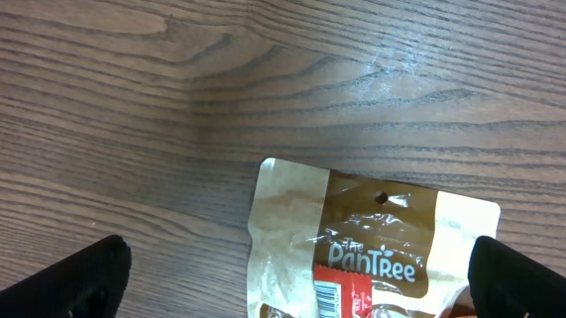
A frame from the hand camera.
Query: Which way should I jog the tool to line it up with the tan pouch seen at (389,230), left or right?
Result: right
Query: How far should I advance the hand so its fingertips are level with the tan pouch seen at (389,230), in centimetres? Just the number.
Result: 8.0
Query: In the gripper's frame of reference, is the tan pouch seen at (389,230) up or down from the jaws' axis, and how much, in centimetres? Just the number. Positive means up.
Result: -6.2
